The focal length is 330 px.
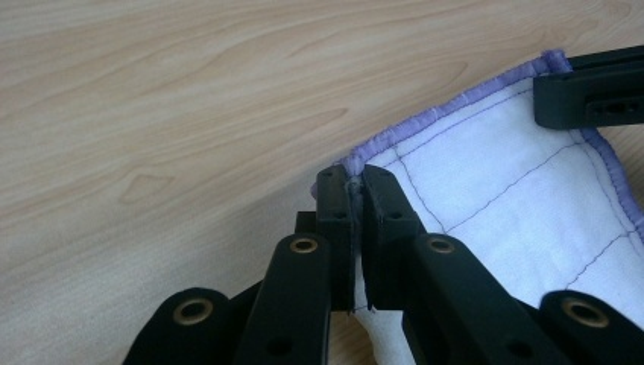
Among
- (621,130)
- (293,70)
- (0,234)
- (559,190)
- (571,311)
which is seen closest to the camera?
(571,311)

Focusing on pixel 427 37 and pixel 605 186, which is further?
pixel 427 37

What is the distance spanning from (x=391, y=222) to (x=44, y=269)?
0.120 metres

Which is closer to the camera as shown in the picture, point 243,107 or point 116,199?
point 116,199

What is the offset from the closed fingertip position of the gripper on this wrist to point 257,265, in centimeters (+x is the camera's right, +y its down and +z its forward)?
(-3.4, 2.4, 1.3)

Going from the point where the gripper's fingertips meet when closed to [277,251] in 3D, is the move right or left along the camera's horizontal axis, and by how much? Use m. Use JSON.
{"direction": "left", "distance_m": 0.019}

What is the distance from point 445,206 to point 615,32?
28.5 cm

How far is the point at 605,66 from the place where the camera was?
5.26 inches

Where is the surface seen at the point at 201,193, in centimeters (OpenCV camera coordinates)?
(-5.0, 0.5, 13.7)

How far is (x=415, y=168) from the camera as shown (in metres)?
0.114

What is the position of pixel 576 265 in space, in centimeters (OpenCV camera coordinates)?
(10.5, 3.4, 13.5)

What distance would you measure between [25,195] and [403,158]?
0.465 ft

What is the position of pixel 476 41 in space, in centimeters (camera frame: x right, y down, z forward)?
(10.7, -9.8, 22.9)

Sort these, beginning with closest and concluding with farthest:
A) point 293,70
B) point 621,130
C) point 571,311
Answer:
point 571,311
point 293,70
point 621,130

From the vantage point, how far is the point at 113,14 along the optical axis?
180mm

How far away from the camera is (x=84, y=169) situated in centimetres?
13.3

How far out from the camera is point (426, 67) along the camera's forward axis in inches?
8.05

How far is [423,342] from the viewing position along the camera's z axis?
6.7cm

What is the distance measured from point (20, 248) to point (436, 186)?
14.8 centimetres

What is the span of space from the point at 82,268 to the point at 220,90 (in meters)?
0.098

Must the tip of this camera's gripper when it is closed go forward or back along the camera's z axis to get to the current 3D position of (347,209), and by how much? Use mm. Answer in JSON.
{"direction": "back", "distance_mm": 31}

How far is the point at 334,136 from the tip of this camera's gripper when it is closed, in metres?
0.060

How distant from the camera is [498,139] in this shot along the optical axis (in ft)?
0.450

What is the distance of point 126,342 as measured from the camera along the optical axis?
0.107 m

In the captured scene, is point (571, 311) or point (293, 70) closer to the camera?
point (571, 311)

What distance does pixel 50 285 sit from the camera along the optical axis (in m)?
0.111

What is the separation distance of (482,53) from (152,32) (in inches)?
8.12
